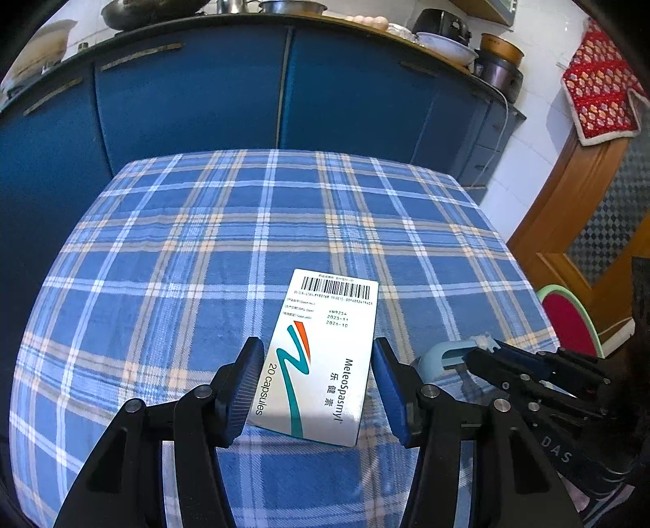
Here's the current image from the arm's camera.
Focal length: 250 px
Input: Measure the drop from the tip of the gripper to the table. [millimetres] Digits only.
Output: 26
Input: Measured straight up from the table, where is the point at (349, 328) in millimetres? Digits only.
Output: 43
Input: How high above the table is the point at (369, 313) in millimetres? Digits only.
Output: 44
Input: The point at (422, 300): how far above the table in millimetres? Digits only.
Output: 0
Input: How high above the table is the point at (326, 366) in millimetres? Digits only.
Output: 41
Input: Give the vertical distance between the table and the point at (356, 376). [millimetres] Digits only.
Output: 42
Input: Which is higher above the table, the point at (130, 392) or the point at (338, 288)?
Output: point at (338, 288)
